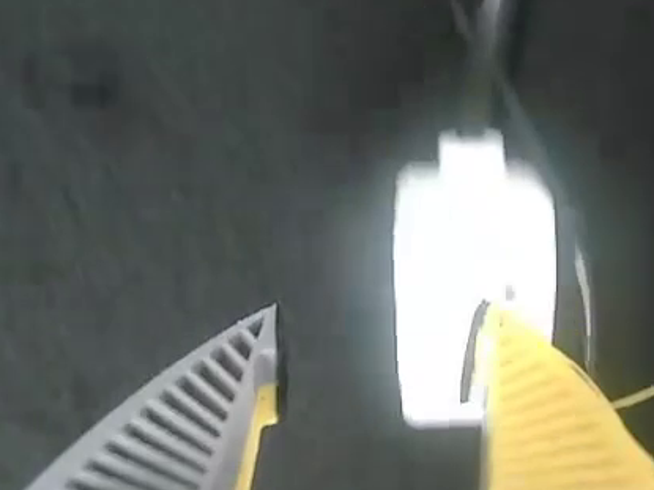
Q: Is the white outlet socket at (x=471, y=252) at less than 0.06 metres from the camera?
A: No
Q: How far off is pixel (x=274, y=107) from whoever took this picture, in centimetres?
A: Around 12.7 centimetres
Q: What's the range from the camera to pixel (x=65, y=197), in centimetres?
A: Around 13.5 centimetres
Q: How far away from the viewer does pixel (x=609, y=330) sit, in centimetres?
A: Around 14.9 centimetres
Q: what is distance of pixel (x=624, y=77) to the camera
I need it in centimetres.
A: Around 12.5 centimetres
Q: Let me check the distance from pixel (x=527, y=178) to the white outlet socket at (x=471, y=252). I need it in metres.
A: Around 0.018 metres
